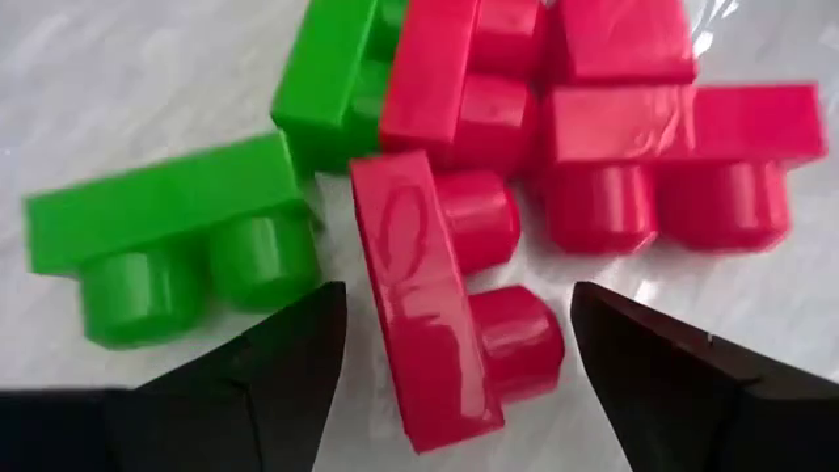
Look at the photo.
If the robot collected items in top-down order as shown in the photo, which of the green block seen at (176, 228) or the red two-stud block seen at (476, 348) would be collected later?
(1) the red two-stud block
(2) the green block
(1)
Which way does the green block seen at (176, 228) slide in the picture if it's pulled toward the red two-stud block seen at (476, 348), left or right?
(1) left
(2) right
(2)
Numbering them 1 and 2 from the right in this photo, which gets number 1, the green block seen at (176, 228) or the red two-stud block seen at (476, 348)?
(1) the green block
(2) the red two-stud block
(2)
